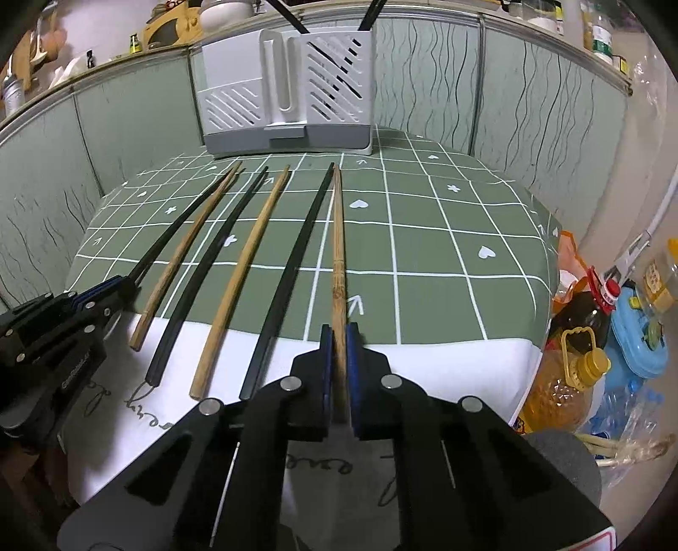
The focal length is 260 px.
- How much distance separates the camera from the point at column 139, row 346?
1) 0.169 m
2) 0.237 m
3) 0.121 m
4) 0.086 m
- 3)
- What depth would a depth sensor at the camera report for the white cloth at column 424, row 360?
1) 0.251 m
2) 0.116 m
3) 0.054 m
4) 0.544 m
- 2)
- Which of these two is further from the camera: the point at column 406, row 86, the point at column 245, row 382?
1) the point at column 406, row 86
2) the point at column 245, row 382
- 1)
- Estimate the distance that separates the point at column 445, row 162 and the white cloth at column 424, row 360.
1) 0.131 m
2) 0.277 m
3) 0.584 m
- 2)
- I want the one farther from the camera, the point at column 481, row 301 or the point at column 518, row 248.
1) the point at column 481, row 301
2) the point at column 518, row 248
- 2)
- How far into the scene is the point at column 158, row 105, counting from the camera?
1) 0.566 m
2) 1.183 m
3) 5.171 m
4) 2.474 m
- 1)
